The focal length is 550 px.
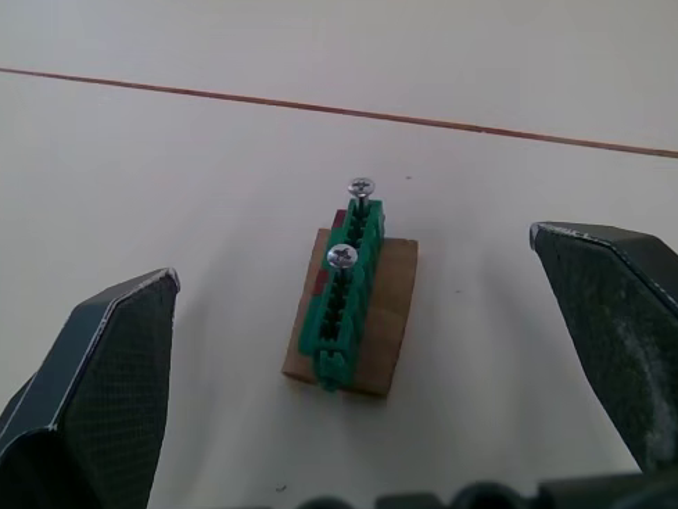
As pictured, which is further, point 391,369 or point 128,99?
point 128,99

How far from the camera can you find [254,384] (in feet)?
0.425

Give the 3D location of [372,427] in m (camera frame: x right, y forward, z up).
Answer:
(0.007, 0.121, -0.038)

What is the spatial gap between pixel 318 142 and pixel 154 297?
0.098 meters

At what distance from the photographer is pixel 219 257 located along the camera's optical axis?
15.2cm

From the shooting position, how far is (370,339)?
12.4 centimetres

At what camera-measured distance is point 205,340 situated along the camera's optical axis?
0.137 metres

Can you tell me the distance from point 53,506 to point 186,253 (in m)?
0.099

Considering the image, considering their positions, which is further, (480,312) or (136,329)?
(480,312)

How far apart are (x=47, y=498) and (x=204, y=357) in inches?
2.94

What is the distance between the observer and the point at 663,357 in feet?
0.224

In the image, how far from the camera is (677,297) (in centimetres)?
6.7

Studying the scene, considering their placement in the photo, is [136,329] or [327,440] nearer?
[136,329]

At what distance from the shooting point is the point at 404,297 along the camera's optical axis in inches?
5.10

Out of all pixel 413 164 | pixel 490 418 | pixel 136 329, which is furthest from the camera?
pixel 413 164

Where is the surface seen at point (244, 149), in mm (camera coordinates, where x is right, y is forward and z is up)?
(-31, 178, 35)

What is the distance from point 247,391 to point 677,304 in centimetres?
9.1

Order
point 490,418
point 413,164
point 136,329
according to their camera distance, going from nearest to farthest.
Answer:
point 136,329
point 490,418
point 413,164

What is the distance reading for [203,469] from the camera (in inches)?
4.73

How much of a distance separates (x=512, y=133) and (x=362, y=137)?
45 mm

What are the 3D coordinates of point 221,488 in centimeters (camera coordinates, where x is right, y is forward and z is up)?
(-2.6, 11.7, -5.1)

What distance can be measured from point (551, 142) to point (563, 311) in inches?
3.15

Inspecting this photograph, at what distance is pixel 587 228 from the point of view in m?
0.093
